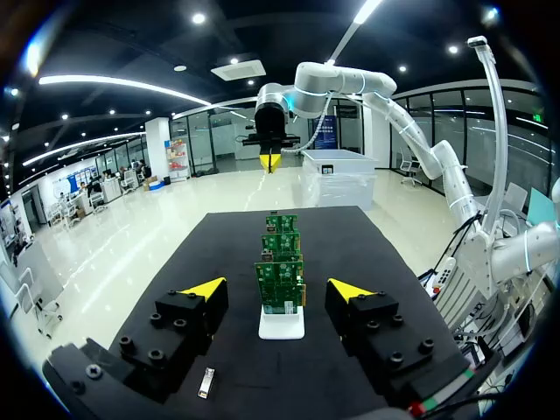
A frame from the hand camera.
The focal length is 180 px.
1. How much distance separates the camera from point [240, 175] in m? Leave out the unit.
5.17
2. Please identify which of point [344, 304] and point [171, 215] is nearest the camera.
point [344, 304]
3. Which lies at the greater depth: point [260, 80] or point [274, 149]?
point [260, 80]
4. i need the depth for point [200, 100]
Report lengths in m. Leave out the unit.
4.20
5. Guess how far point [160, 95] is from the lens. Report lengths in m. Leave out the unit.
3.25
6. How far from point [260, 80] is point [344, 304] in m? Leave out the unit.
5.02
